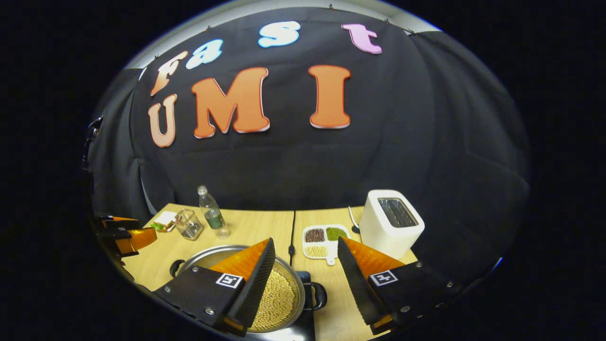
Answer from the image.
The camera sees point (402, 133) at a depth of 51.0 cm.
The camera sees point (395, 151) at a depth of 54.4 cm.
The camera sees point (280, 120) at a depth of 48.4 cm.
